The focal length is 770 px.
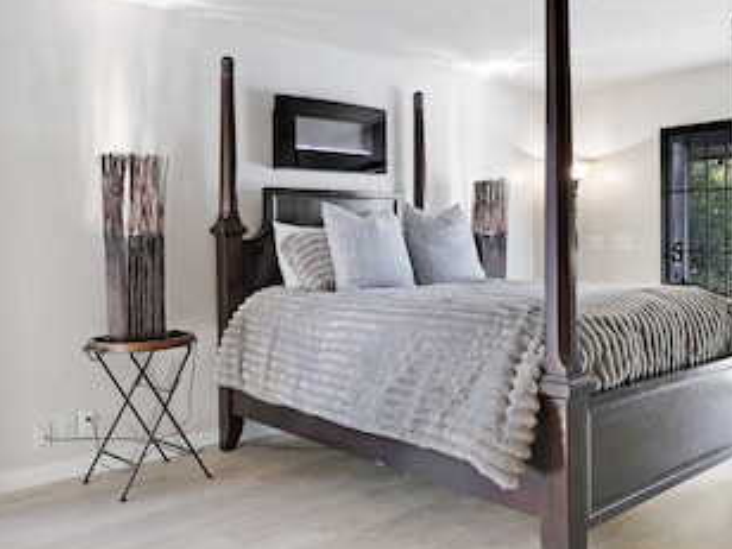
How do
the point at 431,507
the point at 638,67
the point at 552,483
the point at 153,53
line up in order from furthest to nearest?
the point at 638,67 > the point at 153,53 > the point at 431,507 > the point at 552,483

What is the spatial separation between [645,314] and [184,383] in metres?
2.40

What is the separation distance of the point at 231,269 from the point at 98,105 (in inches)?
42.6

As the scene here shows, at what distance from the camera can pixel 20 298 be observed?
356 centimetres

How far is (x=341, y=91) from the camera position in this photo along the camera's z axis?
483 centimetres

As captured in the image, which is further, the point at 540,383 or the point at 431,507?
the point at 431,507

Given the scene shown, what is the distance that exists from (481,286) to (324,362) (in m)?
0.92

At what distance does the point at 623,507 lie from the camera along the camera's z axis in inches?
106

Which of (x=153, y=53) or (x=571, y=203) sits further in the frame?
(x=153, y=53)

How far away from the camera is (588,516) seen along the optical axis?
2.53 meters

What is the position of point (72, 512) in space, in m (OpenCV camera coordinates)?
(-1.23, 0.99, 3.24)

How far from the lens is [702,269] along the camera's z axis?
5753 mm

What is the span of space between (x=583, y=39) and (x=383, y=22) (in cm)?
130

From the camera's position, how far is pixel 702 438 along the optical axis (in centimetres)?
308

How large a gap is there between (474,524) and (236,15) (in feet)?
9.39

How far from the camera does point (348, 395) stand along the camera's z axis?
10.5ft

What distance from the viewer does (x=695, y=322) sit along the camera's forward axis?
10.0 feet

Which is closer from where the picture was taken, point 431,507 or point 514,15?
point 431,507

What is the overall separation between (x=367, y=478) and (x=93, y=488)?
4.13ft

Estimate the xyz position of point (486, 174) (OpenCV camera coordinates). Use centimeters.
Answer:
(91, -77, 584)

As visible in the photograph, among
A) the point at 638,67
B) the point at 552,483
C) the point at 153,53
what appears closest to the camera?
the point at 552,483

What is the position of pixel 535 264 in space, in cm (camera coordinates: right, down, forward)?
(137, -8, 624)

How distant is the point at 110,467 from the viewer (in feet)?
12.5
